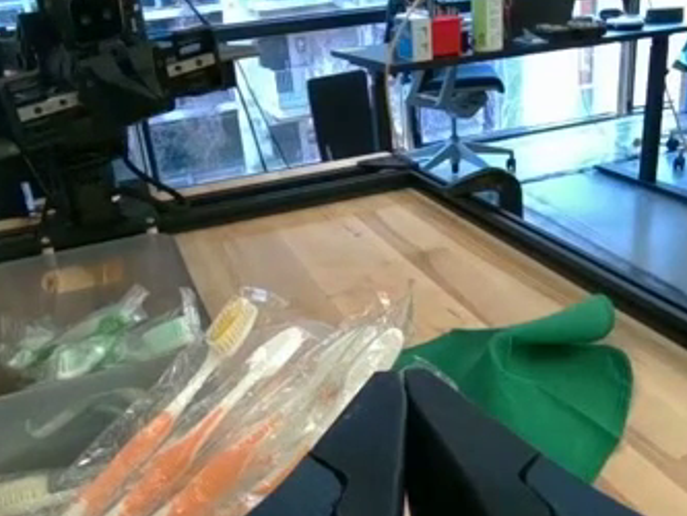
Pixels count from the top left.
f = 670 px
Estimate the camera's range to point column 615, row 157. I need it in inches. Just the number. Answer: 156.1
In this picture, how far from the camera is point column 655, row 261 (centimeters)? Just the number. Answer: 265.6
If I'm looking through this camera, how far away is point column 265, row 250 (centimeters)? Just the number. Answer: 67.3
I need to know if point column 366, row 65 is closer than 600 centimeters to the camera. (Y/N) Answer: Y
